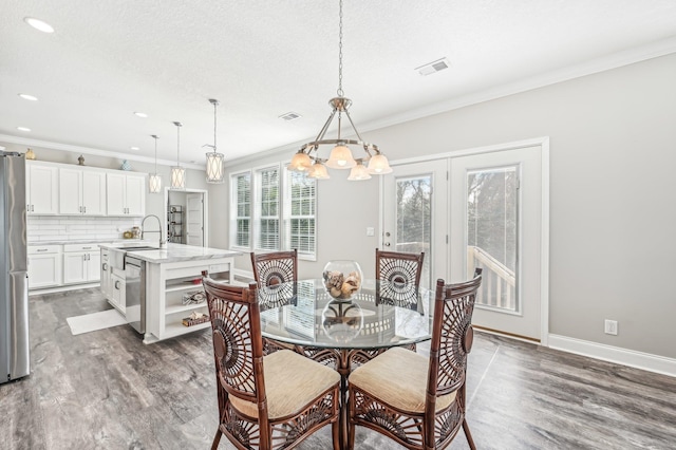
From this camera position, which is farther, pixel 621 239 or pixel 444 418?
pixel 621 239

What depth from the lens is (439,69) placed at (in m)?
2.86

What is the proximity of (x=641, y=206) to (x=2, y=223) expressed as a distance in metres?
5.21

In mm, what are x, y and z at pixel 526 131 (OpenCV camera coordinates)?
(1969, -976, 3102)

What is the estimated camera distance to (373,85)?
126 inches

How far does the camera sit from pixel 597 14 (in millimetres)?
2117

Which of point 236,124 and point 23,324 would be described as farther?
point 236,124

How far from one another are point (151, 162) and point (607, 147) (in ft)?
26.0

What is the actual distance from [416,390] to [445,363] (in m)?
0.21

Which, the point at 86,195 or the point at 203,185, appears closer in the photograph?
the point at 86,195

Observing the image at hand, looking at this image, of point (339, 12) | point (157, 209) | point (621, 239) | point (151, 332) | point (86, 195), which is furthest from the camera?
point (157, 209)

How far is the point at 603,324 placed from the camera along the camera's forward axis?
2707 millimetres

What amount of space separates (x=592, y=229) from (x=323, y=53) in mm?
2933

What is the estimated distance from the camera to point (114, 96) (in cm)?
352

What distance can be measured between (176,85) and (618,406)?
4.72 metres

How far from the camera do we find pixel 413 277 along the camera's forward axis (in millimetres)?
2691

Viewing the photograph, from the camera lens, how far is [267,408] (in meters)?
1.26

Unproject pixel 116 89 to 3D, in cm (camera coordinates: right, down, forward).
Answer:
(-248, -152, 332)

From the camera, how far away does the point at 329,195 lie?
4957mm

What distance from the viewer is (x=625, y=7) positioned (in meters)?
2.05

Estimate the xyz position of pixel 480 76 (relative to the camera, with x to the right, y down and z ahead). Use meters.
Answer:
(1.43, -1.50, 3.00)

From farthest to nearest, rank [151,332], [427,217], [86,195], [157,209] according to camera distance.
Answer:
[157,209]
[86,195]
[427,217]
[151,332]

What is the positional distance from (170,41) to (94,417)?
111 inches
